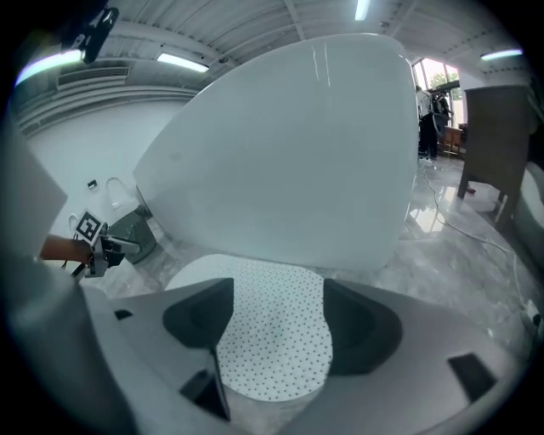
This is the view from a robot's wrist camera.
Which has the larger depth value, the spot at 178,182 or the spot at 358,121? The spot at 178,182.
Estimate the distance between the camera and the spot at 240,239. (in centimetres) Around 45.4 centimetres.
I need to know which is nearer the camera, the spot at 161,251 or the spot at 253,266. The spot at 253,266.
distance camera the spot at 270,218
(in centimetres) Around 35.1 centimetres.
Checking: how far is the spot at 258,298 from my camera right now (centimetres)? Around 33.8 centimetres.
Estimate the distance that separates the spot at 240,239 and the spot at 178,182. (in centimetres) Around 33.3 centimetres.
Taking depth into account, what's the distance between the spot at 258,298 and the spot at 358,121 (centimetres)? Around 48.2 centimetres.
